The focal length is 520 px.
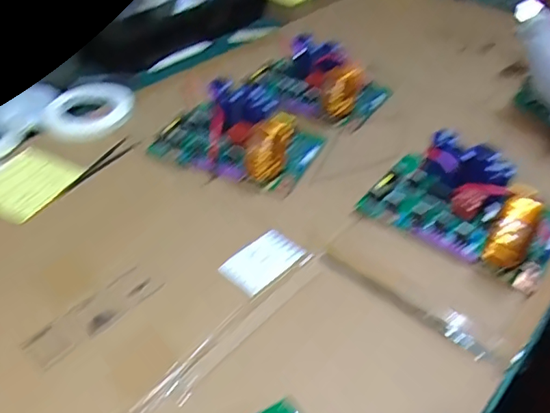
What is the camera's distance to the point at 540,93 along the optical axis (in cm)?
69.5

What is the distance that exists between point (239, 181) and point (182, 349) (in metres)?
0.233

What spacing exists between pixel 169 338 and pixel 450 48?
0.669m

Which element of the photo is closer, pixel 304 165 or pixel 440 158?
pixel 440 158

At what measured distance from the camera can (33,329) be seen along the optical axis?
0.459m

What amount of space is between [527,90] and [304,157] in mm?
344

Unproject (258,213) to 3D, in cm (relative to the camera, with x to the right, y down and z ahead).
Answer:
(-1.9, 0.8, 58.0)

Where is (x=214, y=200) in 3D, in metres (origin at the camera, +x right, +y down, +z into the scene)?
(-0.070, -0.007, 0.597)

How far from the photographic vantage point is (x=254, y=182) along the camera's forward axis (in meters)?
0.610

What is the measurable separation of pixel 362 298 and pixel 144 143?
13.62 inches

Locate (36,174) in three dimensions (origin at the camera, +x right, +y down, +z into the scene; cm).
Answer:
(-28.3, -3.9, 61.6)

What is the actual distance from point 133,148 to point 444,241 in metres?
0.391

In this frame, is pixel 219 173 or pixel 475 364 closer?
pixel 475 364

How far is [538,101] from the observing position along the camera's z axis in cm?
70.2

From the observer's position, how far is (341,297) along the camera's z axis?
48.0 centimetres

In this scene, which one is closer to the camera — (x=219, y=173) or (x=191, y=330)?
(x=191, y=330)

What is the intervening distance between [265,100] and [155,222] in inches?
8.45

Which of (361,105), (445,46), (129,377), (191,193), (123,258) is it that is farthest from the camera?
(445,46)

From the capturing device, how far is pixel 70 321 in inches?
18.30

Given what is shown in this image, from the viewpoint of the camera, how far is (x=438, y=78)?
0.812m

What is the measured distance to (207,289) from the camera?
1.602ft

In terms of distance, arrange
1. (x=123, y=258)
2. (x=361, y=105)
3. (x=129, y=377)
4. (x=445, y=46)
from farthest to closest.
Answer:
1. (x=445, y=46)
2. (x=361, y=105)
3. (x=123, y=258)
4. (x=129, y=377)

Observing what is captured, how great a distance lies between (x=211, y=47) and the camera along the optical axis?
2.987 ft
